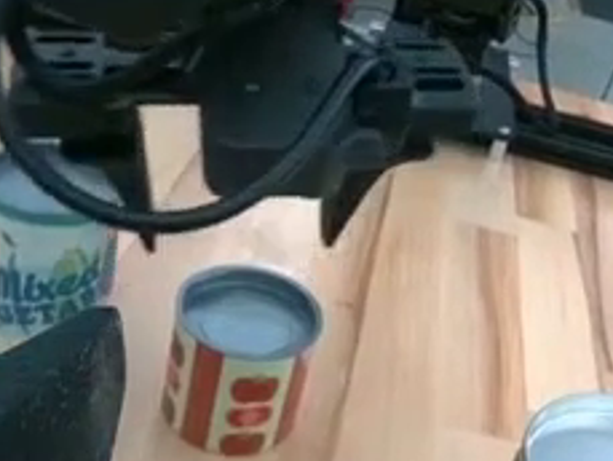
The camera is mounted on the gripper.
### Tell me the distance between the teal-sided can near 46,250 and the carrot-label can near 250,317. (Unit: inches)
Approx. 3.7 in

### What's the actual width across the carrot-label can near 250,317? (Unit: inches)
Approx. 2.2 in

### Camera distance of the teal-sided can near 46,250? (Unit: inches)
Approx. 14.9 in

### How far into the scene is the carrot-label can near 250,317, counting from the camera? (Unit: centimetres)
Approx. 38.4 cm

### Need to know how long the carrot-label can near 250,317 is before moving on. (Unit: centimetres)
Approx. 8.3 cm

